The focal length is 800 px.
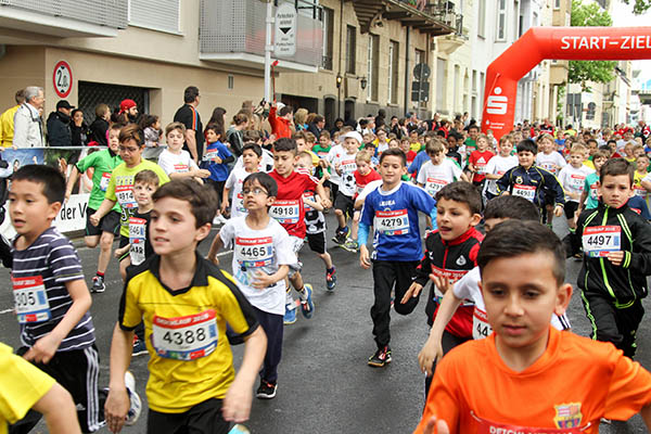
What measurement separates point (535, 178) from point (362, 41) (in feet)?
69.8

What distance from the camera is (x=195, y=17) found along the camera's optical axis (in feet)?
68.5

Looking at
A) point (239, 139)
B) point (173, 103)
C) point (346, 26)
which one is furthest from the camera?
point (346, 26)

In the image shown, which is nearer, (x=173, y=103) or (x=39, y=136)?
(x=39, y=136)

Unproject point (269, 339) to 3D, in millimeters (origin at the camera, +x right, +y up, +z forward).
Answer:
(-383, -836, 5500)

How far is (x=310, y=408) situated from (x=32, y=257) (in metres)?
2.28

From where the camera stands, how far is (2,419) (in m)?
2.44

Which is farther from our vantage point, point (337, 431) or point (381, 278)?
point (381, 278)

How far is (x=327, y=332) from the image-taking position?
24.5 ft

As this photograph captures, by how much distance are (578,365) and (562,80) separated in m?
69.5

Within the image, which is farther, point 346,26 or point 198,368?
point 346,26

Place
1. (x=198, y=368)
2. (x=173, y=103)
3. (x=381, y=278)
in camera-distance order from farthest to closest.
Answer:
1. (x=173, y=103)
2. (x=381, y=278)
3. (x=198, y=368)

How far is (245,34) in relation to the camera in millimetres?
21172

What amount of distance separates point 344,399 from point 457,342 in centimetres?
130

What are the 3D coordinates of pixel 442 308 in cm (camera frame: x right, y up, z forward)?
(56, -44, 389)

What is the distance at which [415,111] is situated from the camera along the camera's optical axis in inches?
1446

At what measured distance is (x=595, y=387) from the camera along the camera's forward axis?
2.42 meters

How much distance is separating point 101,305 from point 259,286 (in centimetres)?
337

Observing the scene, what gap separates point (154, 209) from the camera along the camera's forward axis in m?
3.45

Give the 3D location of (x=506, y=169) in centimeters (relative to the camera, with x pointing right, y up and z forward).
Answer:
(289, 76, 1286)

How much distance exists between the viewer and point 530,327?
7.54ft

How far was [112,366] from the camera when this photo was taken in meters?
3.43

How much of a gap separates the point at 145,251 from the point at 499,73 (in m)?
18.3
